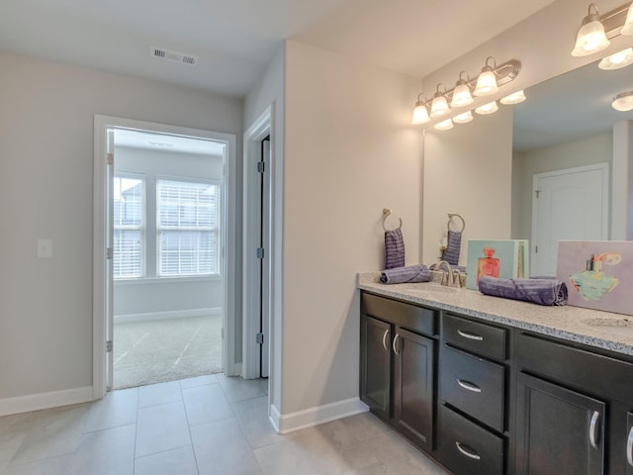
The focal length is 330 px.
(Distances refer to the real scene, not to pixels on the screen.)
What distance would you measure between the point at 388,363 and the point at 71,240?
93.1 inches

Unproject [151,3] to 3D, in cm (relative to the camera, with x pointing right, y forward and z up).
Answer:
(-85, 169, 121)

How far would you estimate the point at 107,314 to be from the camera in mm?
2527

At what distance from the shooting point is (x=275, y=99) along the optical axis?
2.18 metres

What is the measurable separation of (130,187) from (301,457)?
4.43 metres

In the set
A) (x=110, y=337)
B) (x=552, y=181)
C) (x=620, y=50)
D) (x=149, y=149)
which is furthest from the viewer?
(x=149, y=149)

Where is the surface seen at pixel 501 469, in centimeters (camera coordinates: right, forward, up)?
(77, 136, -96)

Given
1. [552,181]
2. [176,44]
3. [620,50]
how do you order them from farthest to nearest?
[176,44] → [552,181] → [620,50]

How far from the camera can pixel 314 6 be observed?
171 cm

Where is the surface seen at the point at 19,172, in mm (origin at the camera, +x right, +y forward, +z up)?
(-2026, 2240, 442)

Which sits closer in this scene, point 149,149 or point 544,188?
point 544,188

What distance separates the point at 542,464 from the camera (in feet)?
4.02

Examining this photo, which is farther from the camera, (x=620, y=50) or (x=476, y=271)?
(x=476, y=271)

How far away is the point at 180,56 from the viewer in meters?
2.20

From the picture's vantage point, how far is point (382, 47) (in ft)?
6.85

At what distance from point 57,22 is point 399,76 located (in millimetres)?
2140

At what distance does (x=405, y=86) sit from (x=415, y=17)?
672mm

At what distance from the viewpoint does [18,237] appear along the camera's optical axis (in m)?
2.24

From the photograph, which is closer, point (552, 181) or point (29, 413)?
point (552, 181)

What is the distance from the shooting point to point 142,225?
4.90m

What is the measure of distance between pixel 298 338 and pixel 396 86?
6.24ft

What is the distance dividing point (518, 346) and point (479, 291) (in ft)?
2.08

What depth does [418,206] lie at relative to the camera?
8.14 feet
